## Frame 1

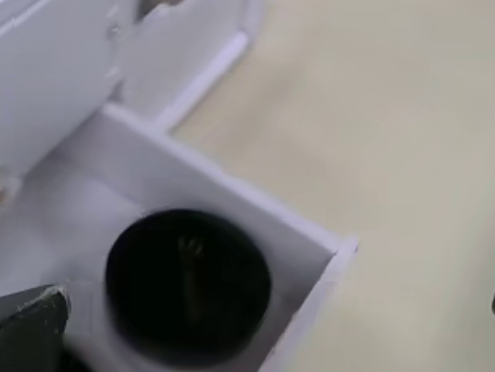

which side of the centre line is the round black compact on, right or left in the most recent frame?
left
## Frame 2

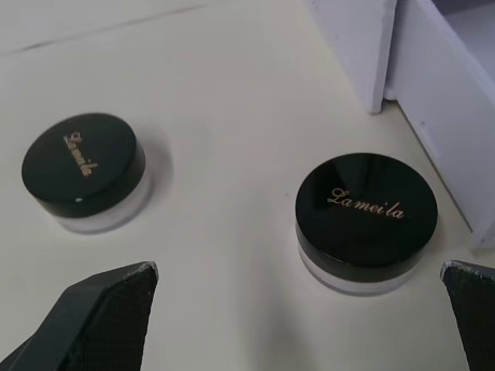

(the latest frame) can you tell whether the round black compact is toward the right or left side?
right
